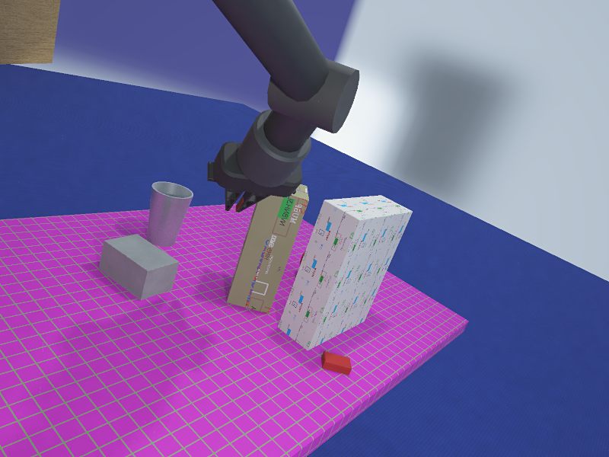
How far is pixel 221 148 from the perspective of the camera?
52.3 cm

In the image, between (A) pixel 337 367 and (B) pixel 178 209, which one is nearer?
(A) pixel 337 367

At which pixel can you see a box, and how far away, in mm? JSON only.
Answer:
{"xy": [342, 267], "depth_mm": 621}

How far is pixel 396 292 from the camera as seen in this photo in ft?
3.111

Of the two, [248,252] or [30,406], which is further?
[248,252]

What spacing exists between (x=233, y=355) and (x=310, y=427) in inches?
5.38

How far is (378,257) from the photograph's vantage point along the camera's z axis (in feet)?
2.304

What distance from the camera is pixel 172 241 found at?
807mm

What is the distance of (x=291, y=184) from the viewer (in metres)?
0.543

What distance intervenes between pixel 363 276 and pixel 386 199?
0.132m

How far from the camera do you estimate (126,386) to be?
0.498 metres

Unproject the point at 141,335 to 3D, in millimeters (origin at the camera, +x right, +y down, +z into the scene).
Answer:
(-201, 132, 579)

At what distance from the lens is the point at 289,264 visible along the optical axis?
0.901 metres

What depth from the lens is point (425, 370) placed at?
1.901 meters

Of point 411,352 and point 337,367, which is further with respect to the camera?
point 411,352

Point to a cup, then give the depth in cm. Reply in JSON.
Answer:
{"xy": [167, 212], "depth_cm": 77.0}

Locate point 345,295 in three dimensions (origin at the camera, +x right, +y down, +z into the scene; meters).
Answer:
(0.058, 0.095, 0.672)

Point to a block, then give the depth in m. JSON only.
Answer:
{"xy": [138, 266], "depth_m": 0.634}

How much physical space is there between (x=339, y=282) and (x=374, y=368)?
0.147 m

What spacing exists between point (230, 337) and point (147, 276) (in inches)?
5.45
